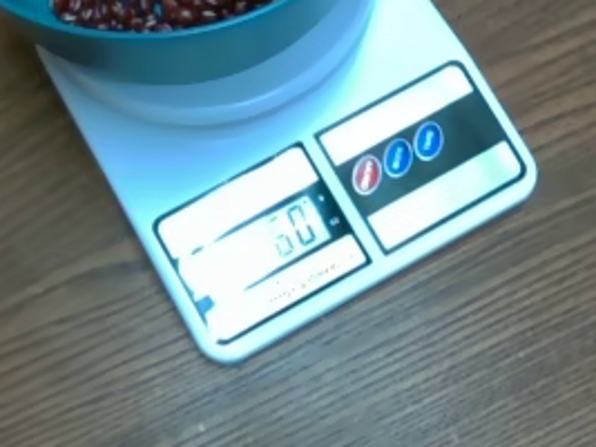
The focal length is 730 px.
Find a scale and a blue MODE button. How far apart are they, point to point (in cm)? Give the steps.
Scale: pixel (300, 173), depth ≈ 28.5 cm
Blue MODE button: pixel (429, 135), depth ≈ 28.8 cm
Offset across the image ≈ 5.4 cm
Depth offset = 28.8 - 28.5 = 0.3 cm
Total distance = √(offset across the image² + depth offset²) = √(5.4² + 0.3²) = 5.4 cm
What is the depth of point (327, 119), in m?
0.29
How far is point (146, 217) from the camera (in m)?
0.28
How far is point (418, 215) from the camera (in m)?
0.28
